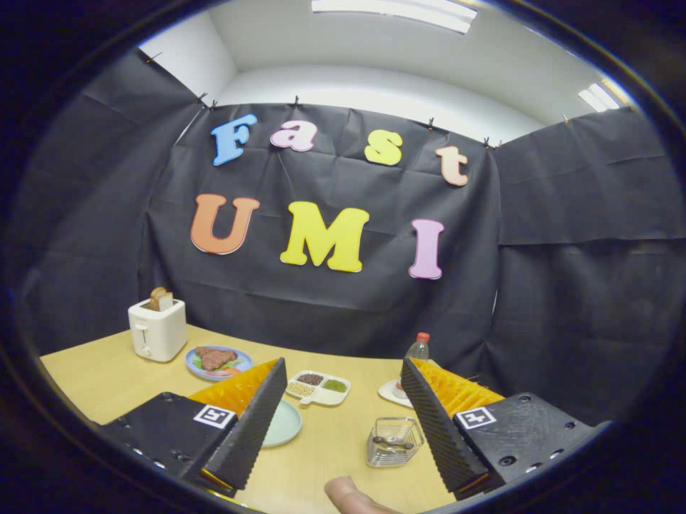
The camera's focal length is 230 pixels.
(1) How much distance separates the camera from the pale green plate located at (284, 423)?
Solution: About 32.0 centimetres from the camera.
(2) How far does the white divided dish located at (318, 387) lie from the point of view of this shot?
Solution: I'd say 49.1 centimetres.
(3) what is distance between the blue plate located at (219, 363) and pixel (494, 191)
Solution: Somewhere around 142.4 centimetres.
(4) What's the extra depth of pixel (408, 123) beyond the small white dish located at (389, 391)?
Solution: 57.6 centimetres behind.
(5) In this picture, how far from the camera is the blue plate located at (219, 363)?
Solution: About 48.9 centimetres from the camera.
(6) I'm trying to tell which is farther from the camera, the red cap located at (424, 336) or pixel (326, 307).
Solution: Pixel (326, 307), it's more distant.
